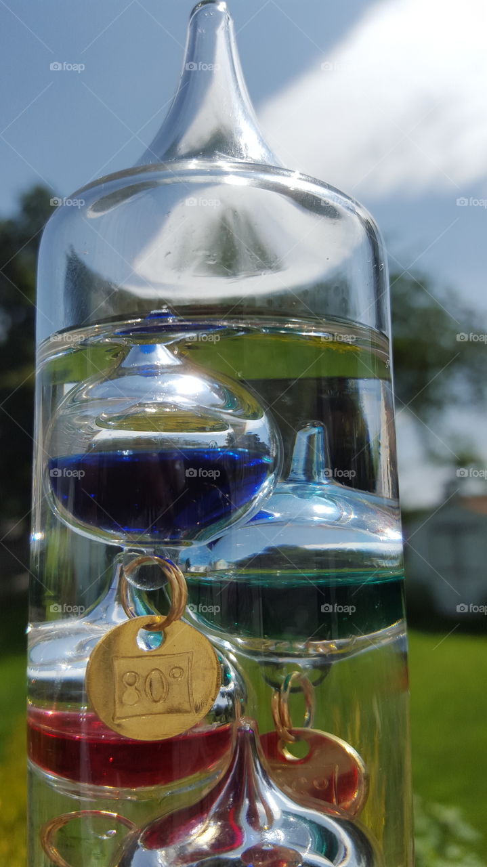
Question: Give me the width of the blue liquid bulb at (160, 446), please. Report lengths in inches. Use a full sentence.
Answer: The breadth of the blue liquid bulb at (160, 446) is about 1.1 inches.

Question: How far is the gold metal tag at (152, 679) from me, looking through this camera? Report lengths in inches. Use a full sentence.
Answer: The camera sees the gold metal tag at (152, 679) at a depth of 5.6 inches.

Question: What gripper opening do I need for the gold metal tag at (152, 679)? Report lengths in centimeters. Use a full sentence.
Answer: Edge to edge, the gold metal tag at (152, 679) spans 1.5 centimeters.

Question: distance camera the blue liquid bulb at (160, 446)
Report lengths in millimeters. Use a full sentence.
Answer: The depth of the blue liquid bulb at (160, 446) is 142 millimeters.

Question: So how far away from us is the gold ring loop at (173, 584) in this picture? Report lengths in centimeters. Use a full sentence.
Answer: Measured from the camera, the gold ring loop at (173, 584) is 14.4 centimeters away.

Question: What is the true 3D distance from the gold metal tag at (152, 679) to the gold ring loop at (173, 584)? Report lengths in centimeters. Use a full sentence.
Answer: The gold ring loop at (173, 584) lies at a distance from the gold metal tag at (152, 679) of about 1.1 centimeters.

